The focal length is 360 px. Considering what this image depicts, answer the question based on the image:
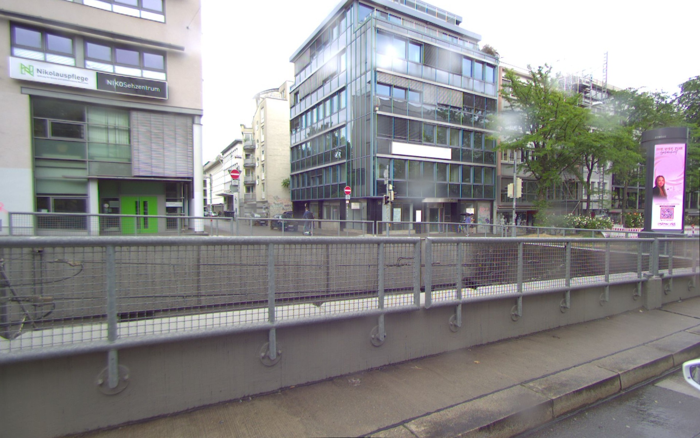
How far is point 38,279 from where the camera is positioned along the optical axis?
324 inches

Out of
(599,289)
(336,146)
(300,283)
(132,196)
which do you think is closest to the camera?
(599,289)

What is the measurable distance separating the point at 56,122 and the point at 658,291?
23.8 metres

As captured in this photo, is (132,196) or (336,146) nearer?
(132,196)

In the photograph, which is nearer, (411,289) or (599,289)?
(599,289)

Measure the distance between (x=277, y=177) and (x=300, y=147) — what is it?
14.8 meters

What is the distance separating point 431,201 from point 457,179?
11.1 ft

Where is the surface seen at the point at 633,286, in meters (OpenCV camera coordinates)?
(4.48, 0.99, 5.73)

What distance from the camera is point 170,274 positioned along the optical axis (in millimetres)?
9540

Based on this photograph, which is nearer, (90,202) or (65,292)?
(65,292)

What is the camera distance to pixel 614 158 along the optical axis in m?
31.2

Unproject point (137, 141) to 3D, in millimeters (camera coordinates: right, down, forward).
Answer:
(-11694, -4197, 19494)

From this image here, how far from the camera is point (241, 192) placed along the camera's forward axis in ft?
235

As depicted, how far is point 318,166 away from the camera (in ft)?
118

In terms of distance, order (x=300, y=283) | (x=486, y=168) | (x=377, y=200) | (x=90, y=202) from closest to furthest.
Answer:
(x=300, y=283), (x=90, y=202), (x=377, y=200), (x=486, y=168)

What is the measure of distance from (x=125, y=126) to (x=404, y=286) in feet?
55.8

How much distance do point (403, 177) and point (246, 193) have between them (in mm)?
36485

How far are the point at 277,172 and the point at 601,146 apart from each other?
39.9m

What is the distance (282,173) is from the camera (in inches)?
2127

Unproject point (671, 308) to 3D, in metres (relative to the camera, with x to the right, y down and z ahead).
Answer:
(5.03, 1.32, 5.67)

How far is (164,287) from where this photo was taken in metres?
9.43

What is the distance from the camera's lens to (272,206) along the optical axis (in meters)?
53.5

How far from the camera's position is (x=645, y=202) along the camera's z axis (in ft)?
48.2
